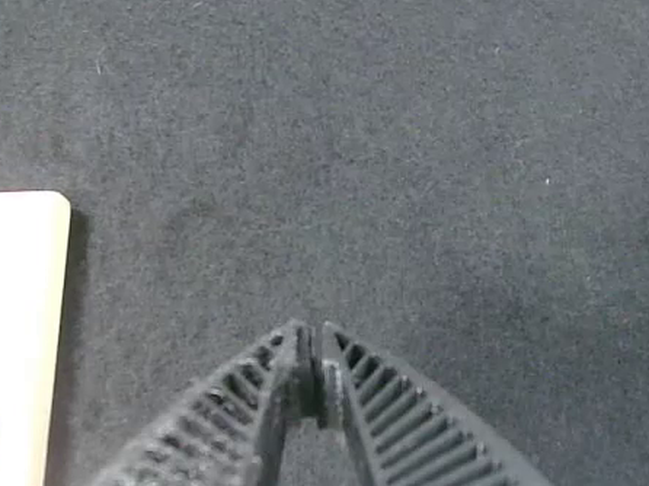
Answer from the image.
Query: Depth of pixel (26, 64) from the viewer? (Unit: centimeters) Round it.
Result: 22
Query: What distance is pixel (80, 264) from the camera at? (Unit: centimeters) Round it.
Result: 19
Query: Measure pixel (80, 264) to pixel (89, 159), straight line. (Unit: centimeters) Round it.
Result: 3
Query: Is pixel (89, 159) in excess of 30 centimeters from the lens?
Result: Nope
